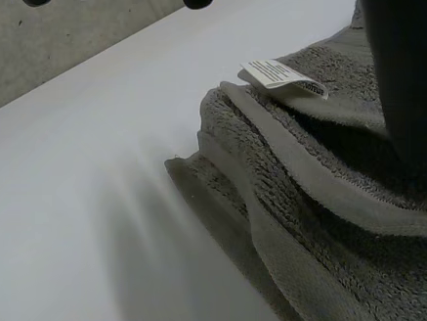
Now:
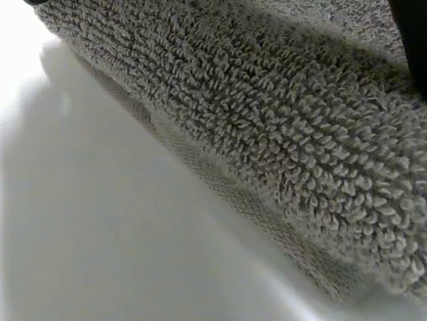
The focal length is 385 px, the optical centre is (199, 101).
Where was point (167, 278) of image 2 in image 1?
out of view
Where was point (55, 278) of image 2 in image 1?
out of view
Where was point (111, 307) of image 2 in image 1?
out of view
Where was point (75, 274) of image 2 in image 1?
out of view
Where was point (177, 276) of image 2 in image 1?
out of view
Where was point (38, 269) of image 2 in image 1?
out of view
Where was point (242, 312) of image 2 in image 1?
out of view
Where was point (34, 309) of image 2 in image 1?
out of view
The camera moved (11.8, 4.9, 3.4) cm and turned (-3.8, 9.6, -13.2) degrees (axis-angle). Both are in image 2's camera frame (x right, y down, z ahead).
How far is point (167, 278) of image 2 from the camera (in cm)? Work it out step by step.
Match in image 1: out of view, so can't triangulate
Depth ≈ 19.4 cm
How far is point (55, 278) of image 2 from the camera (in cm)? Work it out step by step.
Match in image 1: out of view, so can't triangulate
Depth ≈ 19.5 cm
